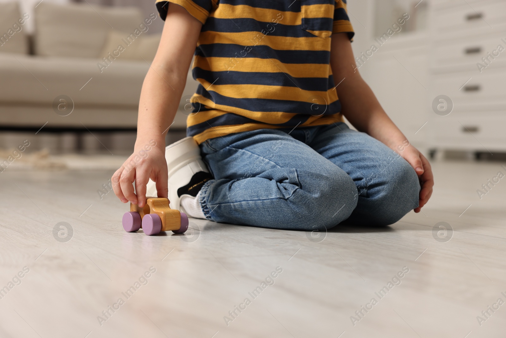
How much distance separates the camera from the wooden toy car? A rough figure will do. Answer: 41 in
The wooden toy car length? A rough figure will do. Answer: 3 in
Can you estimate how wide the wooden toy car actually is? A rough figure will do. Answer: 2 in
